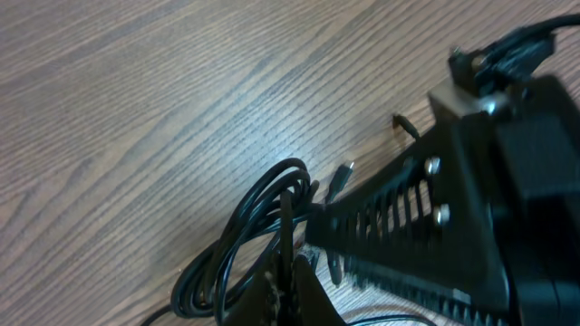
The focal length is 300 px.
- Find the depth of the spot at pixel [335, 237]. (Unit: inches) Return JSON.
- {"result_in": 5.1}
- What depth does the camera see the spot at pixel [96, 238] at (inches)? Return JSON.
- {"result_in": 9.5}
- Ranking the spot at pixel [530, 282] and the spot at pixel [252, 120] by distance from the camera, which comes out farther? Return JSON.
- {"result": "spot at pixel [252, 120]"}
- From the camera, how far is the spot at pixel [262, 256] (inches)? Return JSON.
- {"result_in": 10.0}
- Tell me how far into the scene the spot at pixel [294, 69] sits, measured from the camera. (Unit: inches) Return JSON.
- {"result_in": 11.3}
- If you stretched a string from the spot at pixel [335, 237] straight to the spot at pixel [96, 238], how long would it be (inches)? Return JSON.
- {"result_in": 8.5}
